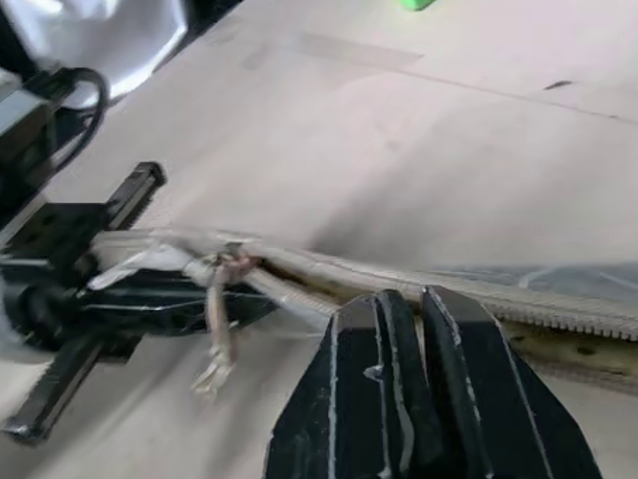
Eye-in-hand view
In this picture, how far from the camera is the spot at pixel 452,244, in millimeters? ~242 millimeters.
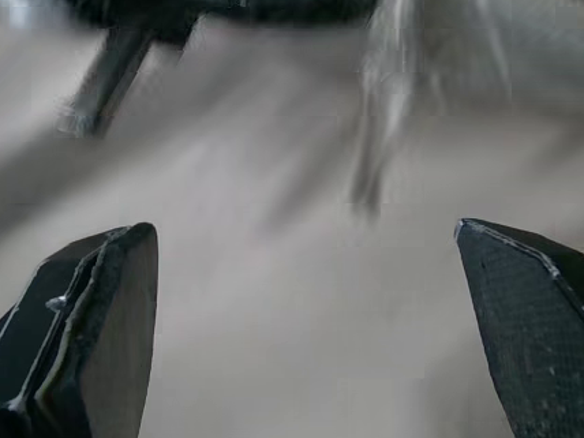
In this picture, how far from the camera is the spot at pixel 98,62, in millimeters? ~173 millimeters.
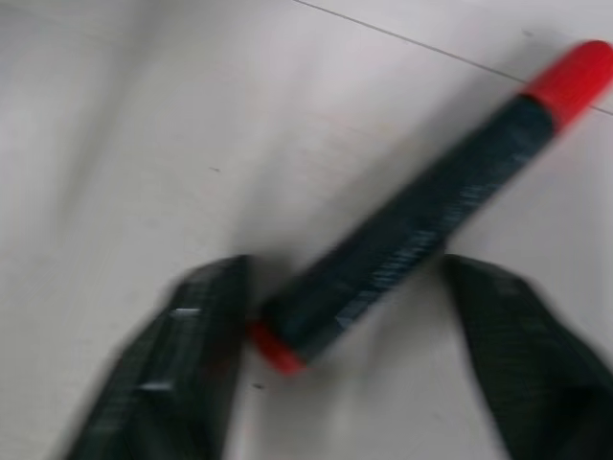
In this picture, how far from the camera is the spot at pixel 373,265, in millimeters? ~87 millimeters.
